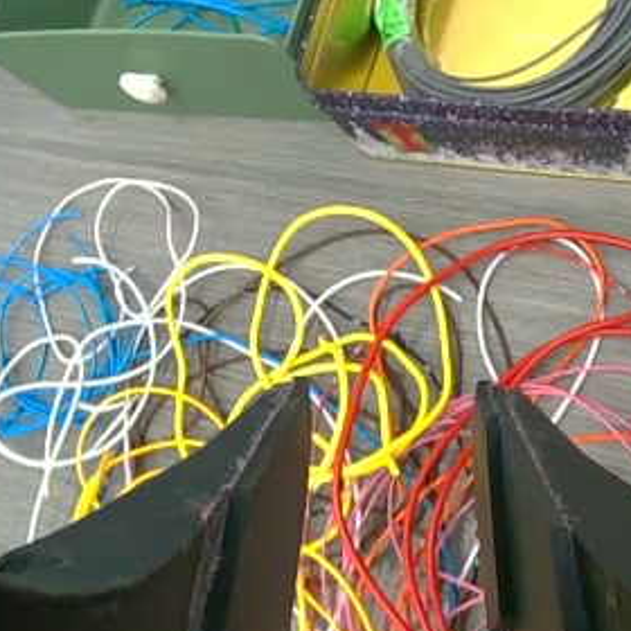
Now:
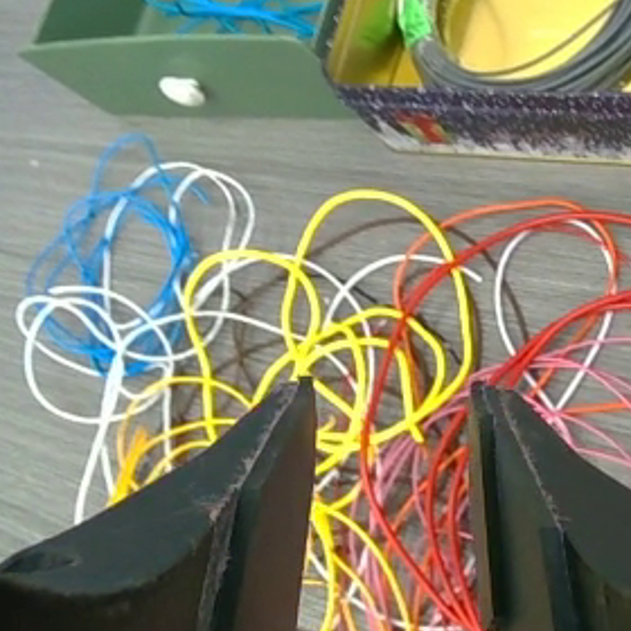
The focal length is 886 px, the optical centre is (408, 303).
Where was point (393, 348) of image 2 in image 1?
[367, 371]
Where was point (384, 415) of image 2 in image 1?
[361, 441]
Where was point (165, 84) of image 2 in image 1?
[125, 80]
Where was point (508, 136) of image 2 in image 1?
[492, 148]
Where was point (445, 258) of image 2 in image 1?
[424, 276]
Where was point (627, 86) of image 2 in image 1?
[618, 99]
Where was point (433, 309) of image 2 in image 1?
[411, 328]
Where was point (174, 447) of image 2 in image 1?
[134, 471]
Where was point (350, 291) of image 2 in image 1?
[321, 307]
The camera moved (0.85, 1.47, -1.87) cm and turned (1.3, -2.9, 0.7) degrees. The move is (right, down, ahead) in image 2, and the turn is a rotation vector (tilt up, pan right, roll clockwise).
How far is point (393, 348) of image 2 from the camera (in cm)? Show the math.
In image 1: (367, 371)
Lens distortion: small
With the camera's turn undone = (367, 371) rotated by (-1.3, 2.9, -0.7) degrees = (413, 391)
Disparity in y = 391 - 348 = 43 px
Pixels from centre = 391 - 303 = 88 px
Depth = (focal length * move down - pixels from centre * move ahead) / disparity = (886 * 1.47 - 88 * (-1.87)) / 43 = (1302.42 - (-164.56)) / 43 = 1466.98 / 43 = 34.1 cm
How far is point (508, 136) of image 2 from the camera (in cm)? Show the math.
In image 1: (492, 148)
Lens distortion: small
With the camera's turn undone = (492, 148) rotated by (-1.3, 2.9, -0.7) degrees = (535, 166)
Disparity in y = 166 - 136 = 30 px
Pixels from centre = 166 - 303 = -137 px
Depth = (focal length * move down - pixels from centre * move ahead) / disparity = (886 * 1.47 - (-137) * (-1.87)) / 30 = (1302.42 - 256.19) / 30 = 1046.23 / 30 = 34.9 cm
